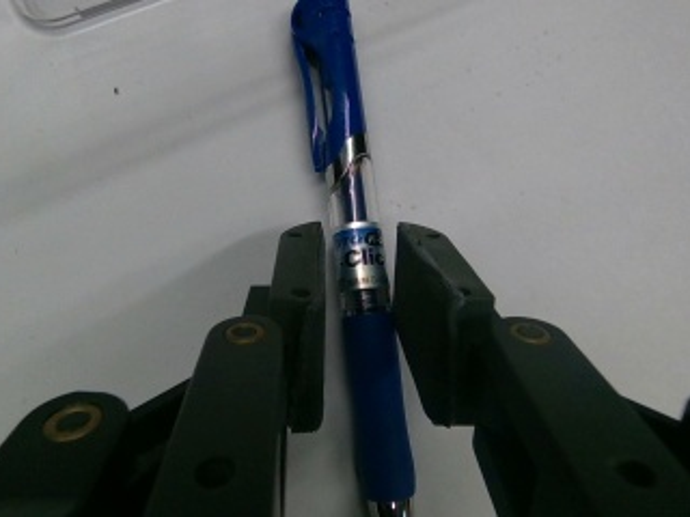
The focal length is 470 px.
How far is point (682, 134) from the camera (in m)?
0.14
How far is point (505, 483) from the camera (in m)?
0.07
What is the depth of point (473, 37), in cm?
13.4
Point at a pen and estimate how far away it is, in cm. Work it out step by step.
Position in the image: (322, 26)
Opposite edges: (336, 261), (385, 254)
Size in pixels = sqrt((385 - 336)**2 + (261 - 254)**2) = 49 px
Actual size ~ 1.0 cm
Depth = focal length * actual size / size in pixels = 470 * 1.0 / 49 = 9.6 cm
